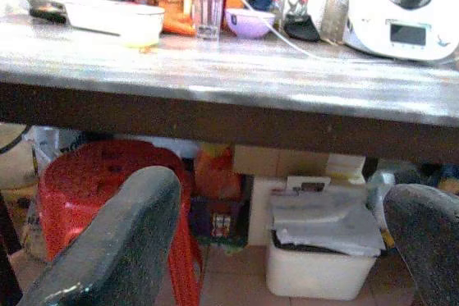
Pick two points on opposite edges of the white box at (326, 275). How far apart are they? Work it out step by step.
Real size ≈ 27.7 cm
Edges: (267, 266), (363, 282)
Size in pixels = √((363 - 267)² + (282 - 266)²) = 97 px
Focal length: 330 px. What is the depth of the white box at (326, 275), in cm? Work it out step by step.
Distance = focal length × real size / size in pixels = 330 × 27.7 / 97 = 94.2 cm
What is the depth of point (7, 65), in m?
0.415
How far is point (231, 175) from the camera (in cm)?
102.9
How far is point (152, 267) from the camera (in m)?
0.079
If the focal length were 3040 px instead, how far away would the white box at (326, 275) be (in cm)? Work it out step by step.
Distance = focal length × real size / size in pixels = 3040 × 27.7 / 97 = 868.1 cm
